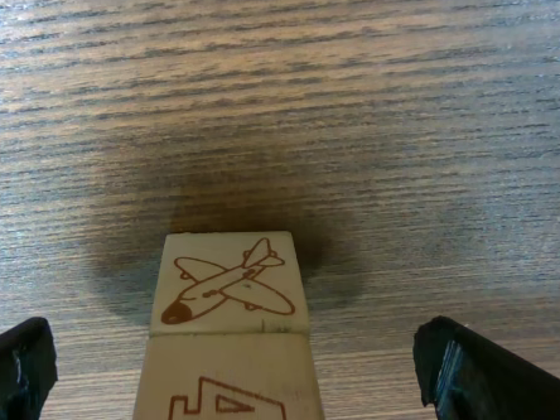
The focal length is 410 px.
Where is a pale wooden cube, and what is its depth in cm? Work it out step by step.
Location: (213, 376)
Opposite edges: (141, 377), (314, 377)
Span in the image = 314 − 141 = 173 px
True span ≈ 2.8 cm
Distance from the camera = focal length × true span / span in the image = 410 × 2.8 / 173 = 6.6 cm
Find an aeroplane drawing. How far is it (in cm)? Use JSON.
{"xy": [222, 283], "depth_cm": 8.3}
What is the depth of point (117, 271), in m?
0.107
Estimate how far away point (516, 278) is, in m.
0.112
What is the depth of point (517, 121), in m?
0.087
